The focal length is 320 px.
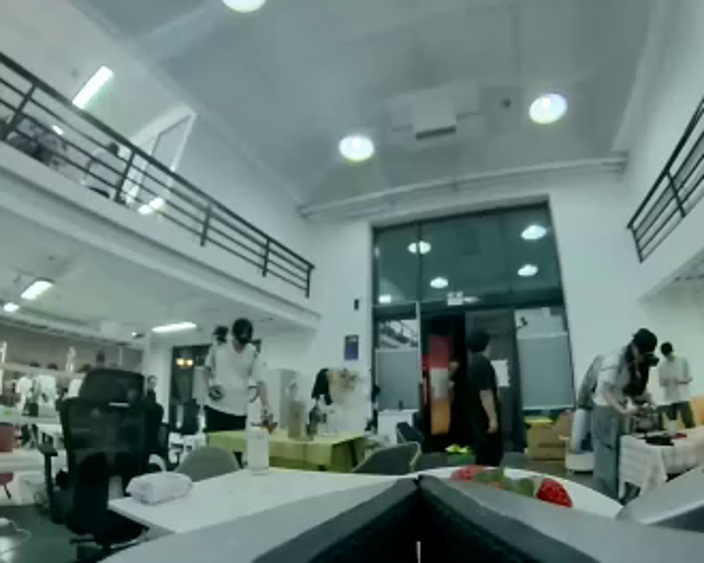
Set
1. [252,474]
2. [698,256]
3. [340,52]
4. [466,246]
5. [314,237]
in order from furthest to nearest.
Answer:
[314,237], [466,246], [340,52], [698,256], [252,474]

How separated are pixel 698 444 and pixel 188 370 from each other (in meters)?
8.57

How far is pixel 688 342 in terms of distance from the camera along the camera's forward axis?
3.48 metres

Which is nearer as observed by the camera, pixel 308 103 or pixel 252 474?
pixel 252 474

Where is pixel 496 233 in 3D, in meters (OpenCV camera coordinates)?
(2.775, -0.991, 5.894)

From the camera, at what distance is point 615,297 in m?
4.33

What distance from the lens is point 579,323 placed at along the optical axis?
177.60 inches

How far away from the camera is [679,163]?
2833mm

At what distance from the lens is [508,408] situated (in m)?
4.81

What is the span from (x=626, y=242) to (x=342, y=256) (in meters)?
5.50

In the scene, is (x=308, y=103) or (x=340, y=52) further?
(x=308, y=103)

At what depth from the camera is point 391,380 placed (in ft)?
19.12

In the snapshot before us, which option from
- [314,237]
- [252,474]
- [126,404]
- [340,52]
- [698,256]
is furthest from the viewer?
[314,237]

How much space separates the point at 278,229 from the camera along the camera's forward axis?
20.581 feet

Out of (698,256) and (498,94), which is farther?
(498,94)

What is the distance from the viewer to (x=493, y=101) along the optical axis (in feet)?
15.29

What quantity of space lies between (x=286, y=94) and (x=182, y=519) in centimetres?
554.0

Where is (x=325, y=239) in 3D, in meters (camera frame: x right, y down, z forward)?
(-0.587, -0.913, 7.142)

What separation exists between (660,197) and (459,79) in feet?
11.33

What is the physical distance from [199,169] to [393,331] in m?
4.35

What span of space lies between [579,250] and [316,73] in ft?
17.07

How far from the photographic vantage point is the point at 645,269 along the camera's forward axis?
3.94 meters

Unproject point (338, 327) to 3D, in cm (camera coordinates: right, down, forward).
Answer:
(-28.1, 89.8, 633.0)
